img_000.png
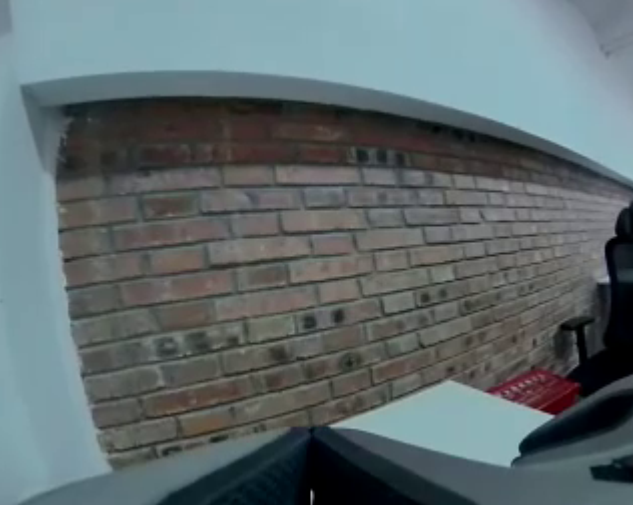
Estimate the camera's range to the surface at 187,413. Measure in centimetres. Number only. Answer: 56.4
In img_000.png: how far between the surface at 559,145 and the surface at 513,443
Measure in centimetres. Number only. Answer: 133.6
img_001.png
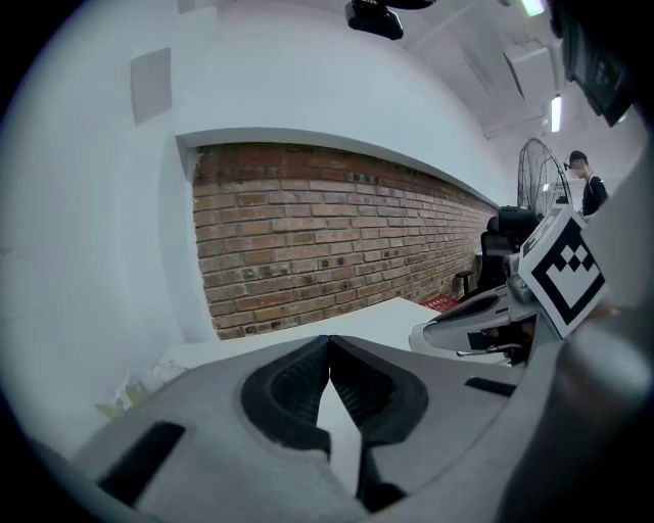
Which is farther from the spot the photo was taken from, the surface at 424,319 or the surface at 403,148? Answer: surface at 403,148
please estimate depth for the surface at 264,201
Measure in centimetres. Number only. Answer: 57.2
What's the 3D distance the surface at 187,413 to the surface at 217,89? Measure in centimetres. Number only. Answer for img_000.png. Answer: 69.8
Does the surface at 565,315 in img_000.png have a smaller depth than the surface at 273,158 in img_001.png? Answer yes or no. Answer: no
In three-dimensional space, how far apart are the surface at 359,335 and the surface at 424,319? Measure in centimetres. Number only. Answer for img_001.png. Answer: 21.1
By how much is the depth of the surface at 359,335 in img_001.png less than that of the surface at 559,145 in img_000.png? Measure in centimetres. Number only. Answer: 73.2
